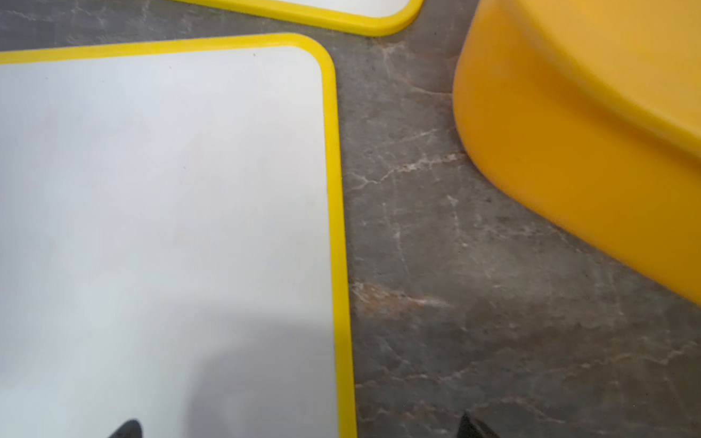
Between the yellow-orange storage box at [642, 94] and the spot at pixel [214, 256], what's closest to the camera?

The yellow-orange storage box at [642, 94].

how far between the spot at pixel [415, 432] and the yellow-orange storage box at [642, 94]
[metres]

Approximately 0.099 metres.

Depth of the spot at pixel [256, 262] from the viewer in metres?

Approximately 0.128 metres.

